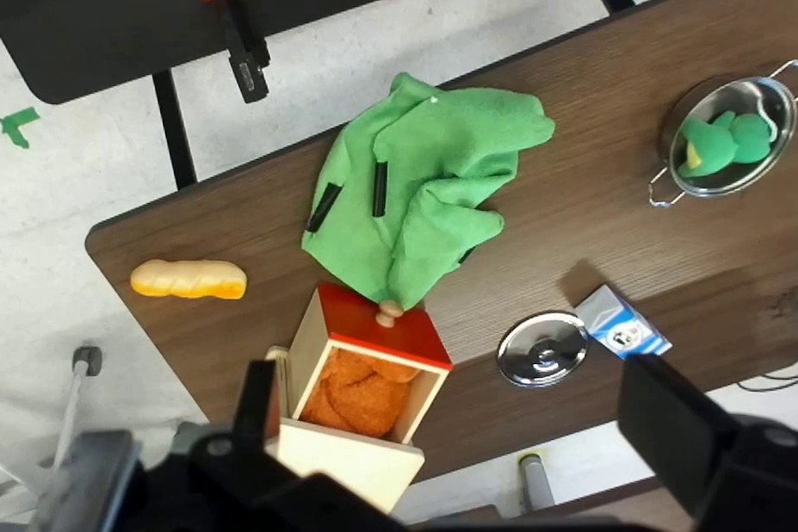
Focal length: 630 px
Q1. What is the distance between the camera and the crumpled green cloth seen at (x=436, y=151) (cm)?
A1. Approx. 50.5 centimeters.

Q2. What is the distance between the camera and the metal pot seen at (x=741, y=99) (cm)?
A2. Approx. 51.0 centimeters.

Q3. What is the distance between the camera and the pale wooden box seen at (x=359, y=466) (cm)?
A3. Approx. 59.4 centimeters.

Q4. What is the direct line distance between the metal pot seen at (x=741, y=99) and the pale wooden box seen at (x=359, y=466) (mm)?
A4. Approx. 449 millimeters.

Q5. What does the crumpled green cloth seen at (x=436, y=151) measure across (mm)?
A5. Approx. 214 millimeters.

